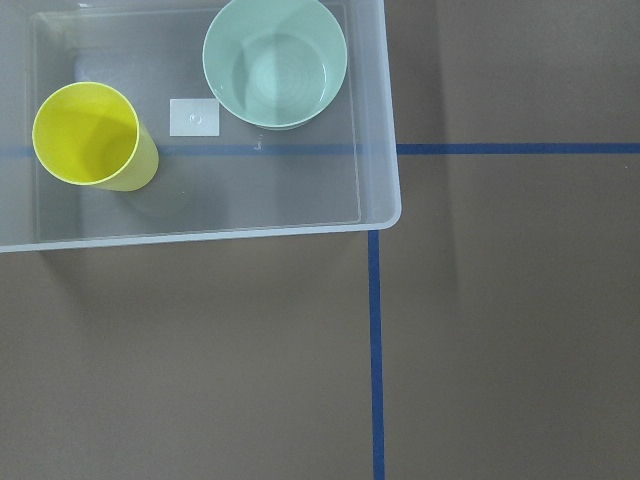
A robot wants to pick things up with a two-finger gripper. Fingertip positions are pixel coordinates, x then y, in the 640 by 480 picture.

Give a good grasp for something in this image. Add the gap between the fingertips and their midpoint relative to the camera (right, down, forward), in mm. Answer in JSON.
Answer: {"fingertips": [[69, 191], [136, 97]], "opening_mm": 90, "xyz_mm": [-170, -77, 363]}

